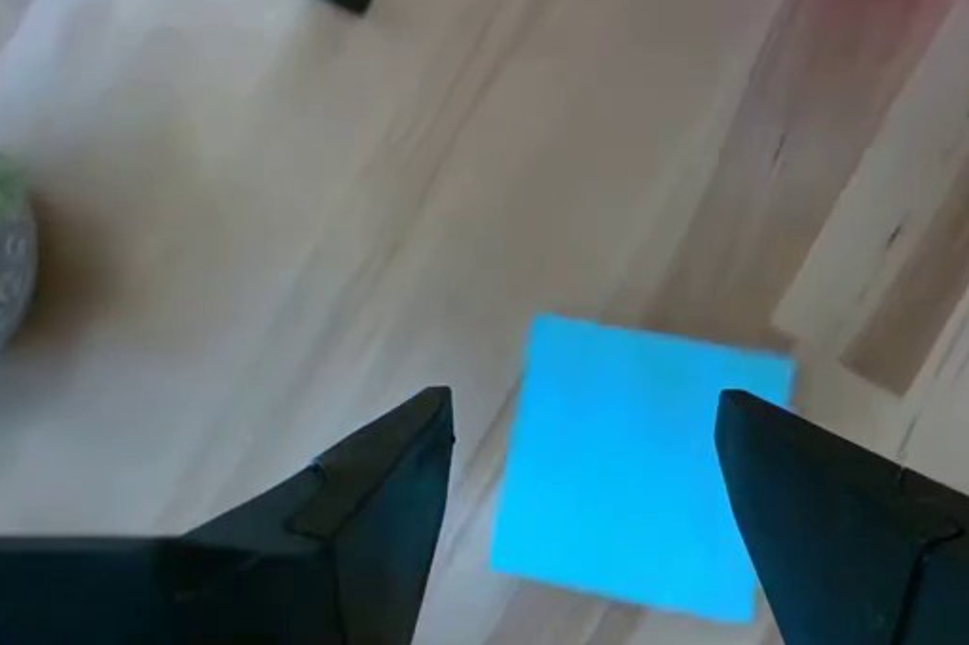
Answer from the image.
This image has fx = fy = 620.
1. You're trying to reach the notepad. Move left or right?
right
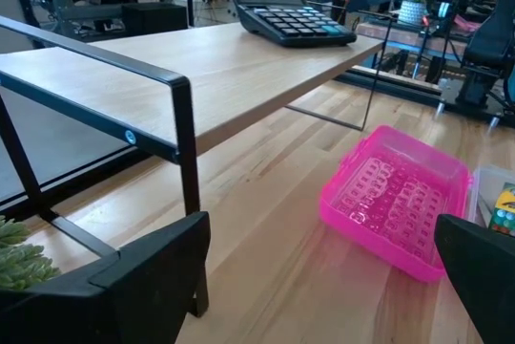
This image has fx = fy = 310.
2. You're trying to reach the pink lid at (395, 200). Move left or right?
right
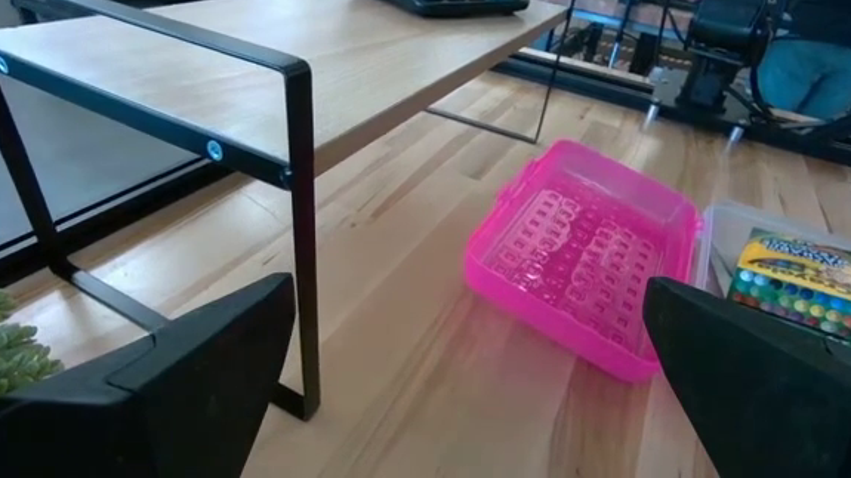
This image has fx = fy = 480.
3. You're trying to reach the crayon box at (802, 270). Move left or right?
right
